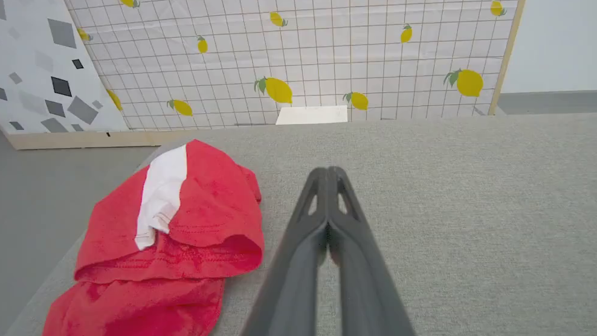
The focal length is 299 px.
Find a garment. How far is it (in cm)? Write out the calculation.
Position in the image: (165, 250)
Edge pixels: (80, 247), (222, 300)
Apparent size = sqrt((222 - 80)**2 + (300 - 247)**2) = 152 px
Actual size ~ 12.0 cm
Distance from the camera = focal length * actual size / apparent size = 299 * 12.0 / 152 = 23.6 cm
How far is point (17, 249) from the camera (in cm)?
81.7
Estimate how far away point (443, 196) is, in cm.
31.3
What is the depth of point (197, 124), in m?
1.069
